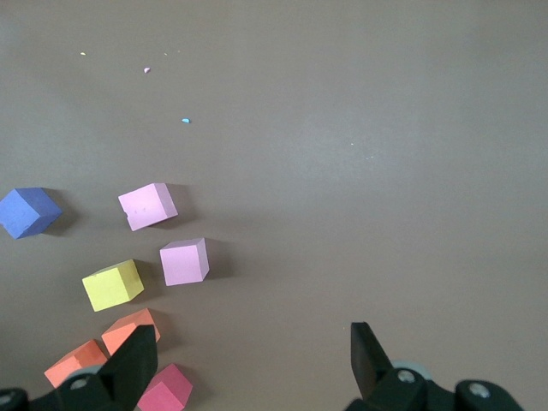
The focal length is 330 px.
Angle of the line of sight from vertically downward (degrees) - 5 degrees
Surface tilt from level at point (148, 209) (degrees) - 1 degree
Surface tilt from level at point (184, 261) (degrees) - 0 degrees
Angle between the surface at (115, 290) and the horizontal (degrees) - 1 degree
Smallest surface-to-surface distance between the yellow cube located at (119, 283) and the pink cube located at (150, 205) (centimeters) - 6 centimeters
